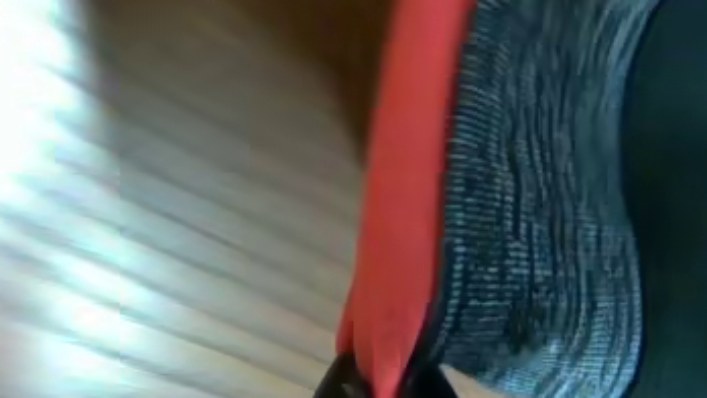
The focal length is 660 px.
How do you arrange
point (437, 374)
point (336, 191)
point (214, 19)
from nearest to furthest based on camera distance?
1. point (437, 374)
2. point (214, 19)
3. point (336, 191)

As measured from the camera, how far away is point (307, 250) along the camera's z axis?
130mm

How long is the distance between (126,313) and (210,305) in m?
0.015

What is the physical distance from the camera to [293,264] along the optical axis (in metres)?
0.131

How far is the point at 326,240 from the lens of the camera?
0.130 m

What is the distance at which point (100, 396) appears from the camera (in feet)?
0.446

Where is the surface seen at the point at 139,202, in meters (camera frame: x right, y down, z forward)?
(-0.037, 0.000, 0.117)

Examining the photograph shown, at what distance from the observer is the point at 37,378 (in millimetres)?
130

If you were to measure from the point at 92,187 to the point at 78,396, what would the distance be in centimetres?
4.7

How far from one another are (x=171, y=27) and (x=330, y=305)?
0.065 meters

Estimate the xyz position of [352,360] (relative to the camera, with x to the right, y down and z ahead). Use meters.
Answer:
(0.000, 0.021, 0.088)

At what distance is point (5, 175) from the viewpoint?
0.358ft

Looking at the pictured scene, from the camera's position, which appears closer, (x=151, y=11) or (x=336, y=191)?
(x=151, y=11)

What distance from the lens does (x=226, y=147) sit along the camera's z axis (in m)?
0.115

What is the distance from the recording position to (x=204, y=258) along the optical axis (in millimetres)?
126

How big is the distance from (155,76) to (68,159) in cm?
2.0

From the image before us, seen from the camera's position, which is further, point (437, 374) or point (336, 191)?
point (336, 191)

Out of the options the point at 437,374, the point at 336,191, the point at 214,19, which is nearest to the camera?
the point at 437,374

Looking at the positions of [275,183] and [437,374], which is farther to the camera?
[275,183]

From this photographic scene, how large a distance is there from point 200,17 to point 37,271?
0.054m

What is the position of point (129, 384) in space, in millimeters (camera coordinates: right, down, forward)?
(-44, 37, 136)

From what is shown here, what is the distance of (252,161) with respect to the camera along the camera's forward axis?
11.8 cm

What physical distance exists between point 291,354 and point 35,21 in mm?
81
